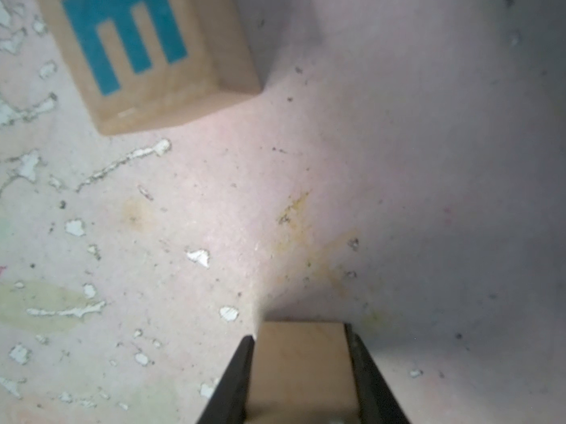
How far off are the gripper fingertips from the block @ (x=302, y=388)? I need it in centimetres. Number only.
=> 2.3
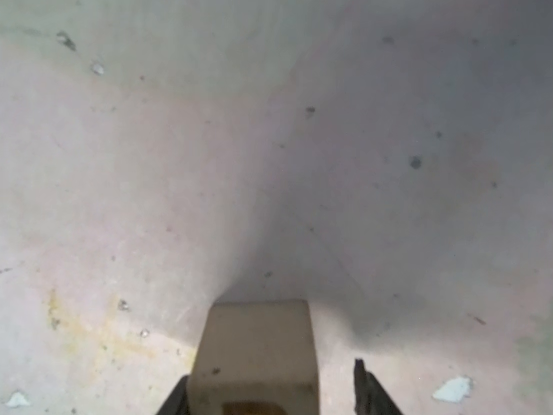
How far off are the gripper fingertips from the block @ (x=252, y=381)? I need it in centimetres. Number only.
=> 2.4
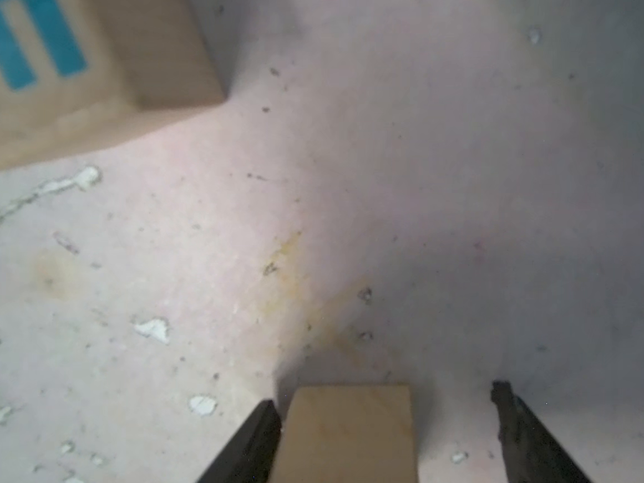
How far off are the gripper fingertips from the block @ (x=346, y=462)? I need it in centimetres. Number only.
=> 2.1
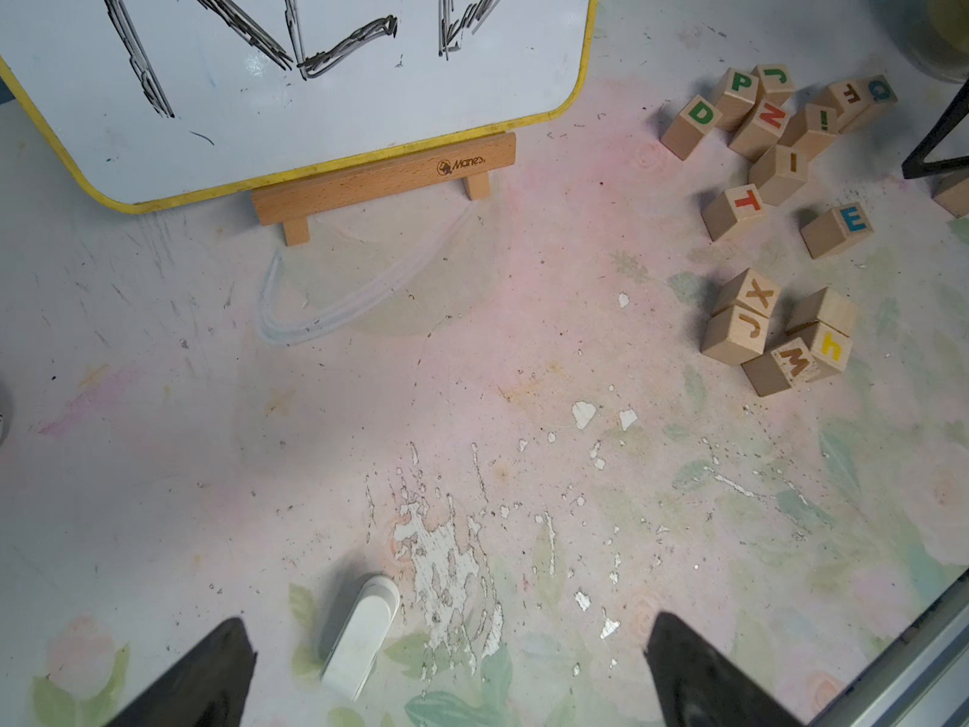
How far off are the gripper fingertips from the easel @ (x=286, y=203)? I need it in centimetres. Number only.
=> 27.2
